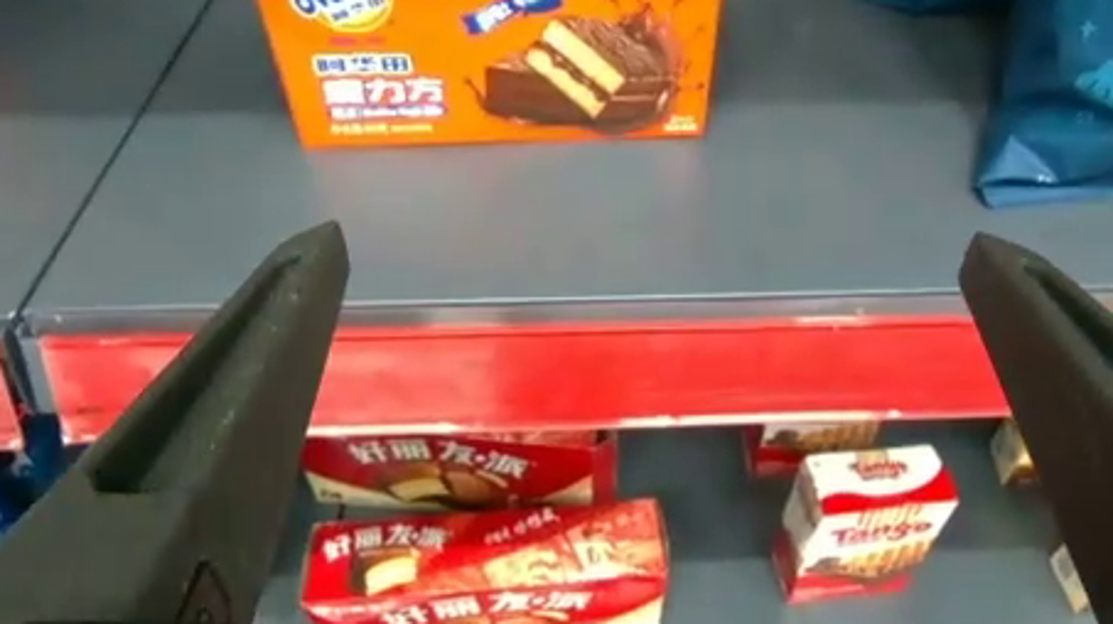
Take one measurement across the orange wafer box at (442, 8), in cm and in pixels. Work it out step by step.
Actual size: about 17.7 cm
Edges: (262, 10), (719, 7)
Apparent size = sqrt((719 - 262)^2 + (10 - 7)^2) = 457 px
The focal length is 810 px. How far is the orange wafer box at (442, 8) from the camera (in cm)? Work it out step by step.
Distance from the camera = focal length * actual size / apparent size = 810 * 17.7 / 457 = 31.4 cm
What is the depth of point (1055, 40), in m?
0.33
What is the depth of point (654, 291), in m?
0.30
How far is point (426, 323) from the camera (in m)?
0.29
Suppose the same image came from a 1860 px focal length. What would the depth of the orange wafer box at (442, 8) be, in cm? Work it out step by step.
Distance from the camera = focal length * actual size / apparent size = 1860 * 17.7 / 457 = 72.0 cm
